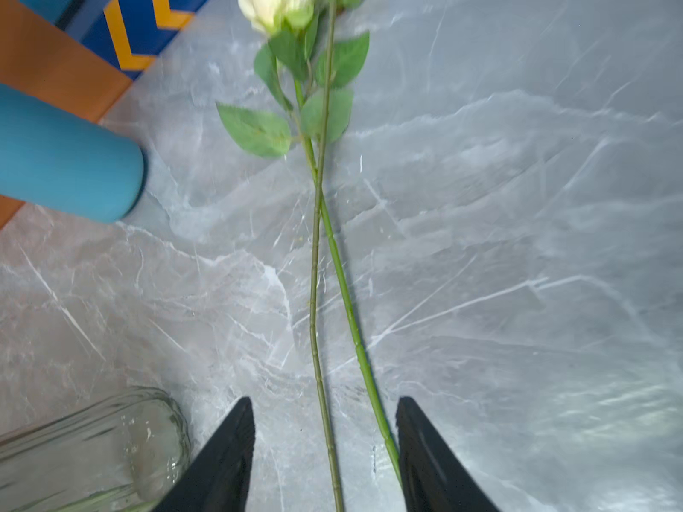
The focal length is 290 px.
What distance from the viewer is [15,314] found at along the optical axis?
0.412 meters

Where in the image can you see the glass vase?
(57, 452)

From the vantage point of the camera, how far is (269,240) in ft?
0.760

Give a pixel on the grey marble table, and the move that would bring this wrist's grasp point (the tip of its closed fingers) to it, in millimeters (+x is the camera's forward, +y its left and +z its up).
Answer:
[546, 222], offset (62, -115, 65)

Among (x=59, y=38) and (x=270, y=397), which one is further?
(x=59, y=38)

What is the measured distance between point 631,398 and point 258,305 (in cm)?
21.5

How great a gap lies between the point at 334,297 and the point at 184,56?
338mm

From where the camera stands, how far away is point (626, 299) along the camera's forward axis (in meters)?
0.141

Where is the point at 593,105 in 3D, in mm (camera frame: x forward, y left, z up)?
(158, -132, 75)

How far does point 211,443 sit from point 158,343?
243 mm

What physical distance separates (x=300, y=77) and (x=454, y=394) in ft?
0.756

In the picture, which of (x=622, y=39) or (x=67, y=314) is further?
(x=67, y=314)

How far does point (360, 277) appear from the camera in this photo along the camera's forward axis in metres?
0.195

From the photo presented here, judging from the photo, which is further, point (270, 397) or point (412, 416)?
point (270, 397)

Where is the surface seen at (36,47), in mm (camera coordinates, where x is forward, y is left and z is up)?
(335, 388, 249)

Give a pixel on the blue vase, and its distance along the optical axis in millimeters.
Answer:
(36, 146), 233 millimeters

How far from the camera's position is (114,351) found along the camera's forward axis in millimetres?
295

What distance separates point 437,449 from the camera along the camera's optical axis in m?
0.073

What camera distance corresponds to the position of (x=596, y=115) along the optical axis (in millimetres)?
156

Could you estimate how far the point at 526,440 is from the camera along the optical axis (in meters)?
0.148
